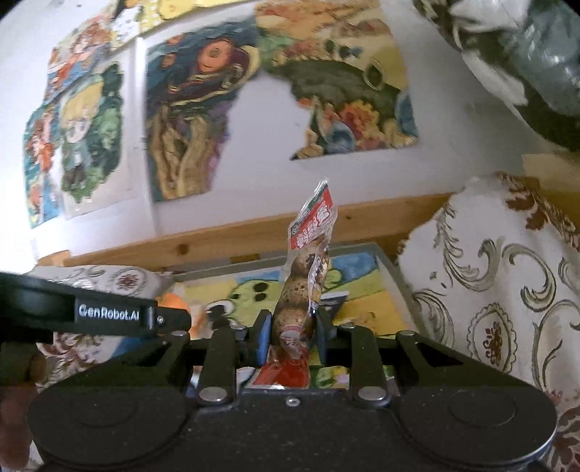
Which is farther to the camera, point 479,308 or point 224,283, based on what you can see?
point 224,283

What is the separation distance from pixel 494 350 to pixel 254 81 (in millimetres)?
536

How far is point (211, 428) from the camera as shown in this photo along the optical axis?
4.4 cm

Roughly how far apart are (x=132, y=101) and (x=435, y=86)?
0.63 m

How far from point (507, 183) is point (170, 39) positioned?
2.206 ft

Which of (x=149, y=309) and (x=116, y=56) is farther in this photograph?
(x=116, y=56)

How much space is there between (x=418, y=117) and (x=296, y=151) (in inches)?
9.54

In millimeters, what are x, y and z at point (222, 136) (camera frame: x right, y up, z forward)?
(-131, 212, 461)

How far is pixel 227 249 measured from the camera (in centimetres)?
44.3

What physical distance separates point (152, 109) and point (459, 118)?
61.8 cm

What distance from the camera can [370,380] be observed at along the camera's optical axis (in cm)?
6.2

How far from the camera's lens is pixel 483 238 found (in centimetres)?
24.4

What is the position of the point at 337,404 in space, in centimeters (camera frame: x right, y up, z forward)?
(1.0, -3.4, 5.3)

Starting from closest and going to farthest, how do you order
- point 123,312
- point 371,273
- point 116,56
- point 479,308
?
point 123,312 → point 479,308 → point 371,273 → point 116,56

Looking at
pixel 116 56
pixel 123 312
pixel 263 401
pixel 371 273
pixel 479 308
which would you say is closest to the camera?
pixel 263 401

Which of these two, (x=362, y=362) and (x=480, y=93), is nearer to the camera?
(x=362, y=362)

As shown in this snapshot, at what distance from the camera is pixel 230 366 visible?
0.07 meters

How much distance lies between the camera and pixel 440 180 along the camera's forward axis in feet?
1.46

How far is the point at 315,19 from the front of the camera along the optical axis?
0.39 metres

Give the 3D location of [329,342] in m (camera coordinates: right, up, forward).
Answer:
(0.013, -0.034, 0.095)

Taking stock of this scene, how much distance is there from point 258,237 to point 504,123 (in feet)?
1.84

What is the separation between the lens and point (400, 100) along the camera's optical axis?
0.42 m

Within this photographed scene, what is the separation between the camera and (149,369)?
0.203 ft
